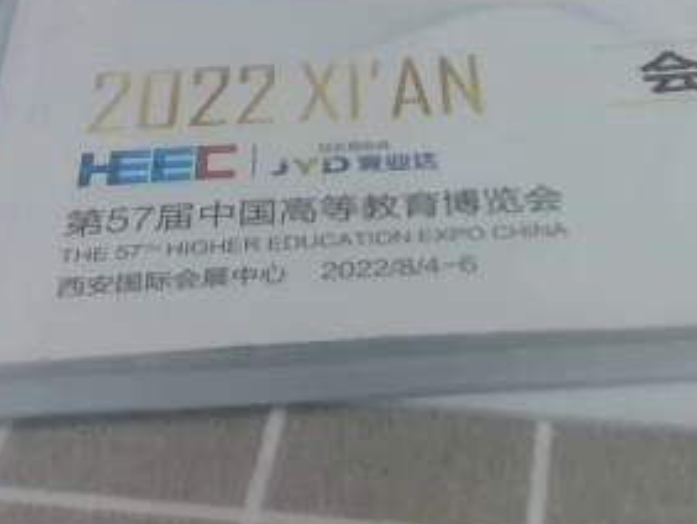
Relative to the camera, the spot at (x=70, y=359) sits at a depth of 26.2 cm.
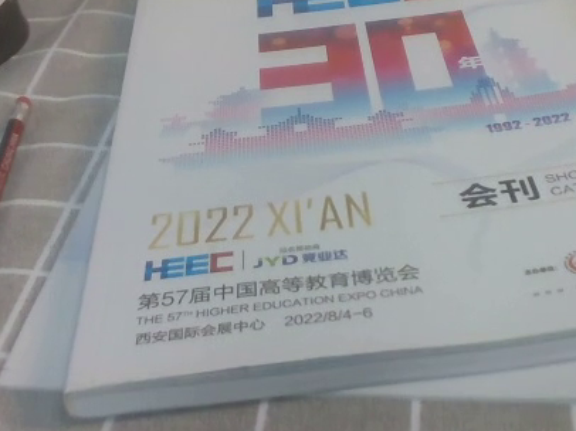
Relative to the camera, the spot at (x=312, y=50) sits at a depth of 39.4 cm.
